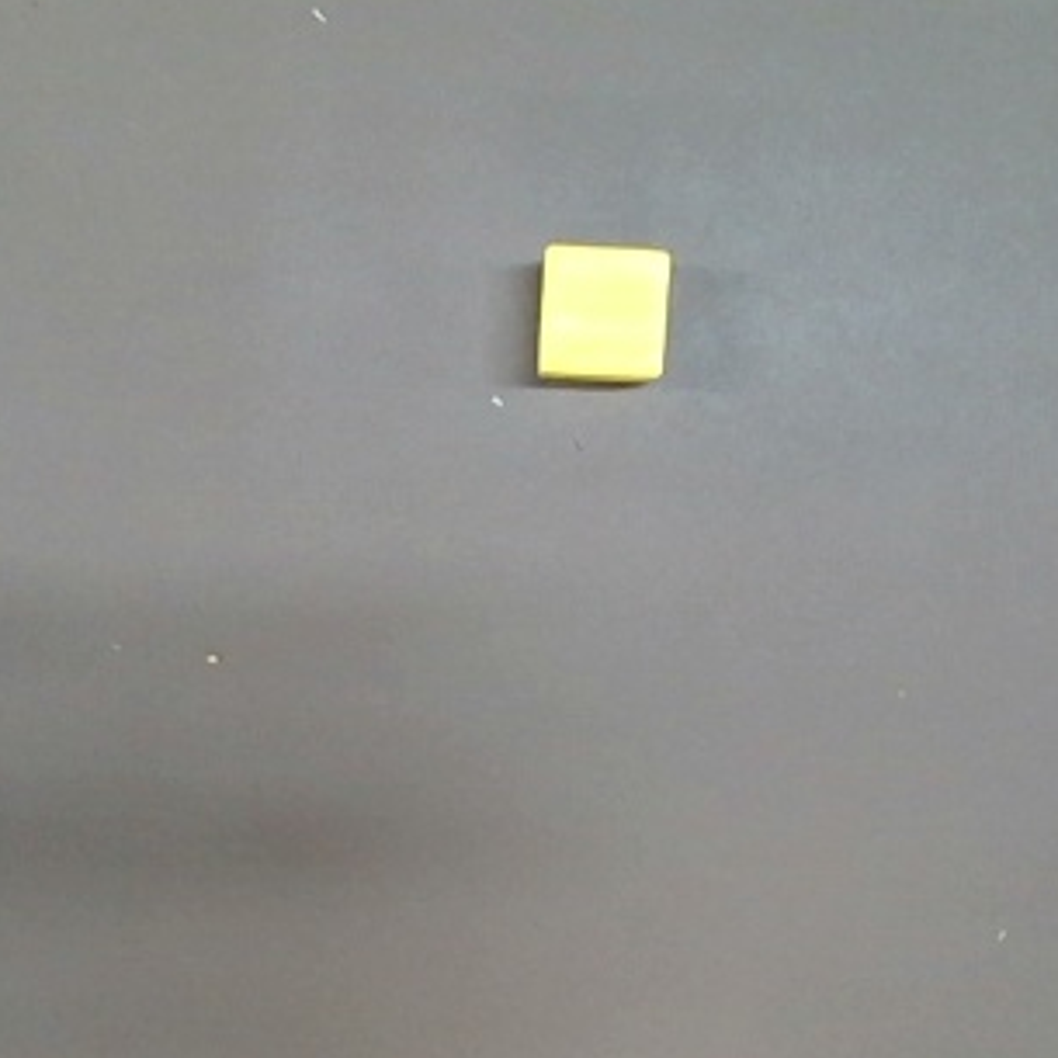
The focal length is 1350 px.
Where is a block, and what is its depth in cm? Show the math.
Location: (605, 313)
Opposite edges: (598, 385), (608, 243)
Size in the image = √((608 − 598)² + (385 − 243)²) = 142 px
Physical size ≈ 5.4 cm
Distance = focal length × physical size / size in the image = 1350 × 5.4 / 142 = 51.3 cm
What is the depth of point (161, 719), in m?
0.62
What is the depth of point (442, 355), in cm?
58.0
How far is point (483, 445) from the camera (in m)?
0.59
